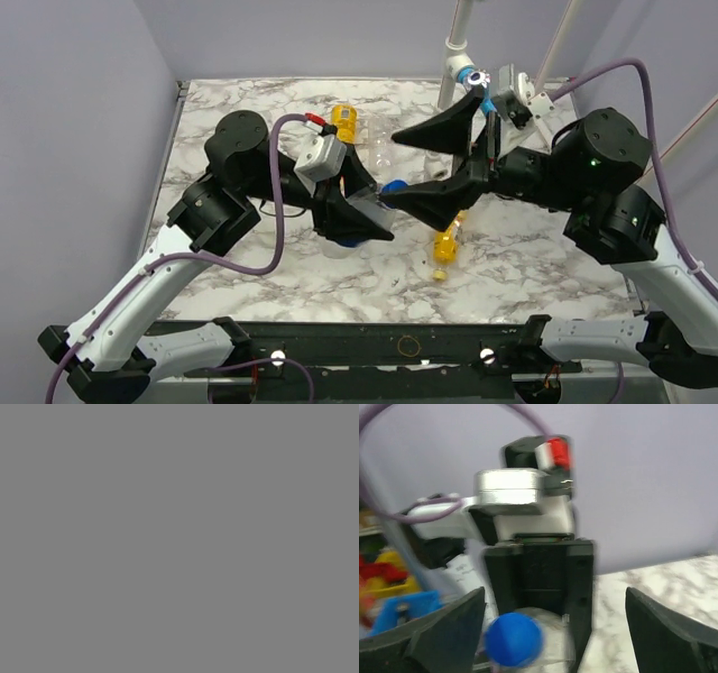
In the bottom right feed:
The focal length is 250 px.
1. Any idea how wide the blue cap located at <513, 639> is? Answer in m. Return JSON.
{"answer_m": 0.034}
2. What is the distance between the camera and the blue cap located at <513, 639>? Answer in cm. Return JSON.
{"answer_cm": 13.7}
